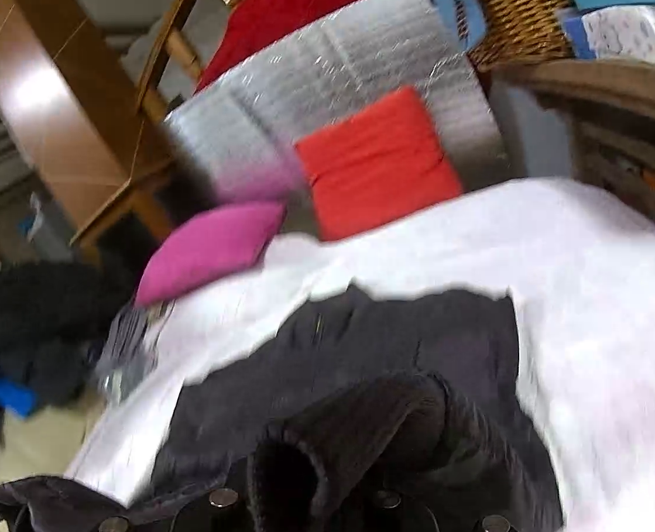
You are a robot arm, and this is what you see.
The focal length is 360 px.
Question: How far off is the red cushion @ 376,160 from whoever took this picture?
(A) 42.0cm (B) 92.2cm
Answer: (B)

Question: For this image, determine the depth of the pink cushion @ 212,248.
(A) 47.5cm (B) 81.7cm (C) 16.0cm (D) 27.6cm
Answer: (B)

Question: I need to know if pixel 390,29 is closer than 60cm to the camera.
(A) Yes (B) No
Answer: (B)

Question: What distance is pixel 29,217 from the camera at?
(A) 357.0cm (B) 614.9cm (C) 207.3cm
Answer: (A)

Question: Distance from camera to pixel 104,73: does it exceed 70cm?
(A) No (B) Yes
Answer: (B)

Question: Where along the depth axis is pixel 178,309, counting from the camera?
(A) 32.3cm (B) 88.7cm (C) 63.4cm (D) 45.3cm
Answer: (B)

